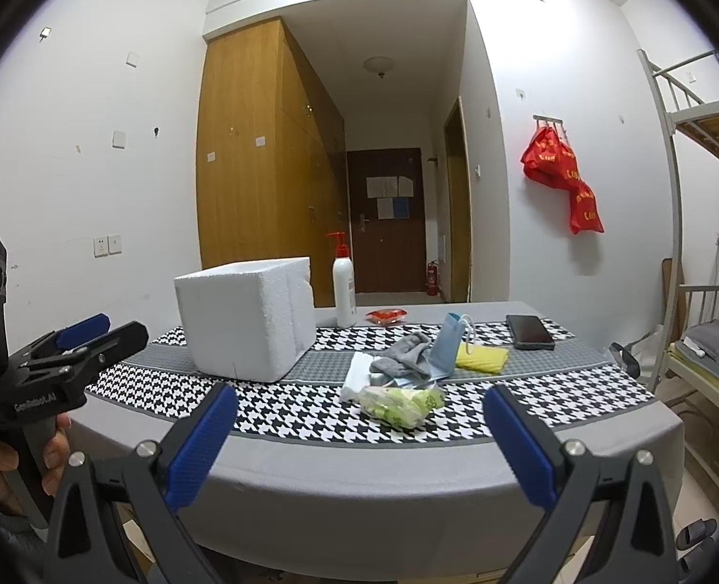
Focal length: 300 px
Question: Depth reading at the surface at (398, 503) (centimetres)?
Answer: Around 19.7cm.

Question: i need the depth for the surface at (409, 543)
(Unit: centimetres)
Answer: Its depth is about 19.5cm.

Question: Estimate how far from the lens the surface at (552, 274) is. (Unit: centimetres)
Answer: About 138.4cm.

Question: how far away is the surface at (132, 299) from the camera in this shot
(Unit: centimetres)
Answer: 113.9cm or so.

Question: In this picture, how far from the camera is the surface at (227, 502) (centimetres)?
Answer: It's about 21.4cm away.

